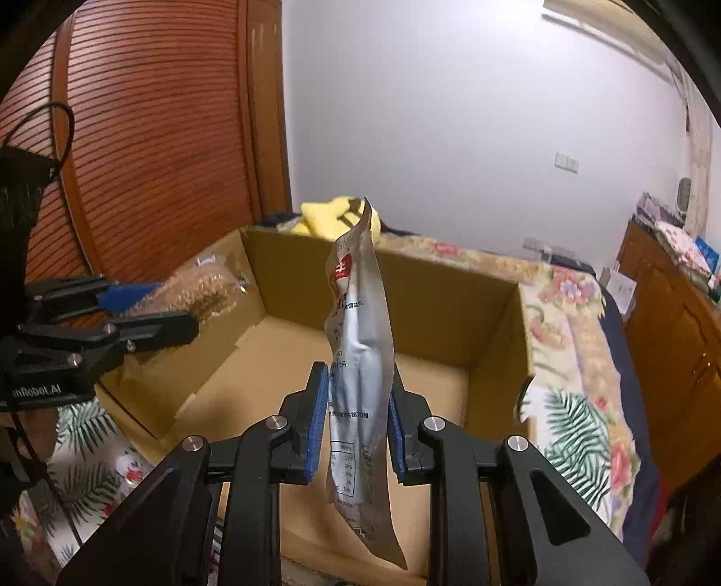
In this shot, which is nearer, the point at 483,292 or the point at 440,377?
the point at 483,292

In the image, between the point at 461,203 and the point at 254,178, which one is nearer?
the point at 254,178

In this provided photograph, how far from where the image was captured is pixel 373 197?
1.92 m

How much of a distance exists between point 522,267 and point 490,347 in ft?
3.00

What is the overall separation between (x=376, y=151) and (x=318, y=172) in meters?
0.50

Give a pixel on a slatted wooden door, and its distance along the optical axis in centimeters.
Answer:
(157, 135), 55.7 centimeters

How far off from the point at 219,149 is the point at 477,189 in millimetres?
1516

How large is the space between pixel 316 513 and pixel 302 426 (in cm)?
16.4

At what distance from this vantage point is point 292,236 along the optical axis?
0.28 meters

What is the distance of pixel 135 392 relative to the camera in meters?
0.19

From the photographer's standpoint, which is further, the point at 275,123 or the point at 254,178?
the point at 275,123

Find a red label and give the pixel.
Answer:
[343, 267]

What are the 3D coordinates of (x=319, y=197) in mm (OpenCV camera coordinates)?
(-271, -812, 2098)

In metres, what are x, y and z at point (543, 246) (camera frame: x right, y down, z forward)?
(1.330, -0.364, 1.579)

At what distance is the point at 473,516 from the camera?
4.3 cm

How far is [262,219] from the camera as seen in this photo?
1123 mm

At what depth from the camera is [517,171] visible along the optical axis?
4.552 ft

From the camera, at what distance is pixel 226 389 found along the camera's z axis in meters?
0.27

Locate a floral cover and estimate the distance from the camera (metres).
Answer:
[572, 325], 0.714 metres

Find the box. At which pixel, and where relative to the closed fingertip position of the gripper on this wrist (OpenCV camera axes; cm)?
(451, 307), offset (9.3, -2.8, 12.5)

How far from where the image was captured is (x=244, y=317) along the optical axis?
331mm
